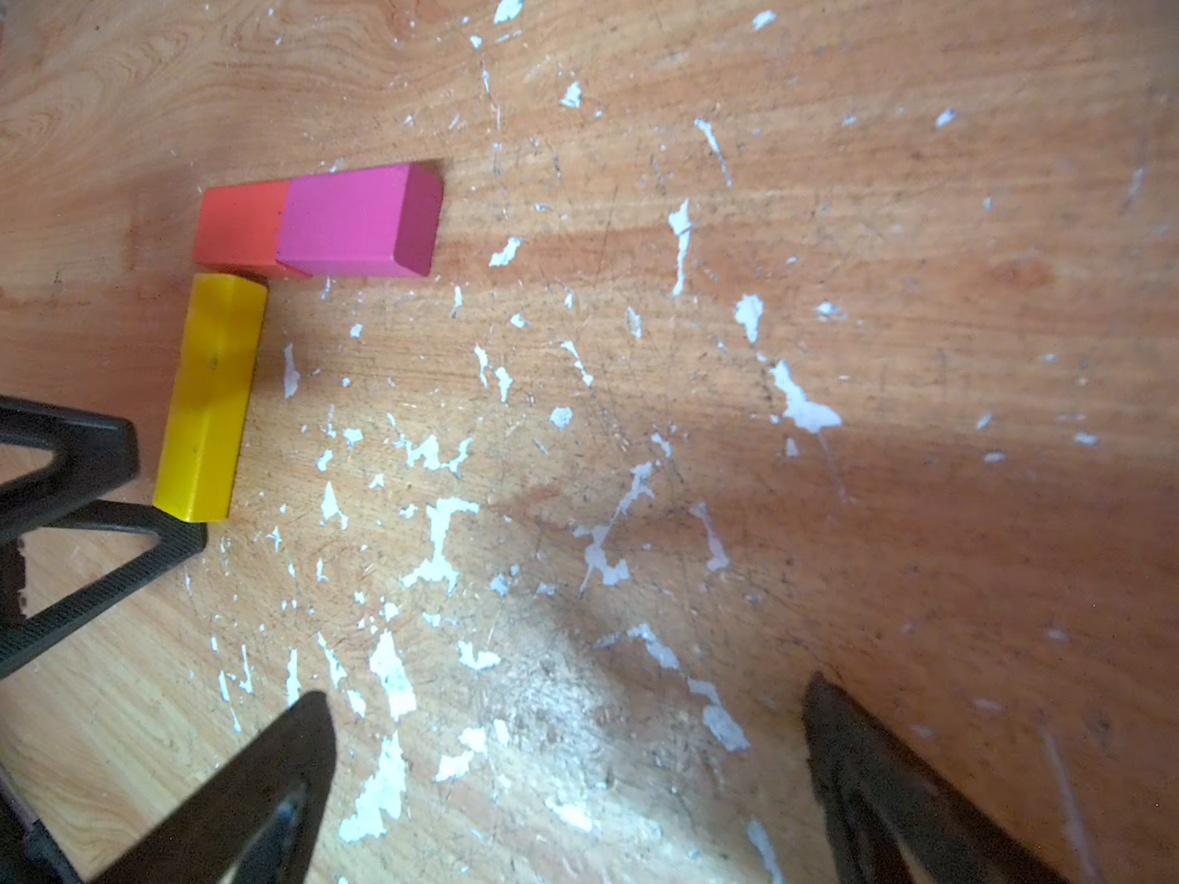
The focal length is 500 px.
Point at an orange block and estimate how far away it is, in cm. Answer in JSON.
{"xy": [241, 212], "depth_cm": 19.4}
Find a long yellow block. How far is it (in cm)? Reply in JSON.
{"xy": [217, 344], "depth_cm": 19.5}
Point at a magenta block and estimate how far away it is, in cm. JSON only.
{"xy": [360, 218], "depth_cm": 15.9}
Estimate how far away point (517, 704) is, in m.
0.13
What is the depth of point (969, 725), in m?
0.09
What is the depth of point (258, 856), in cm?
8.1
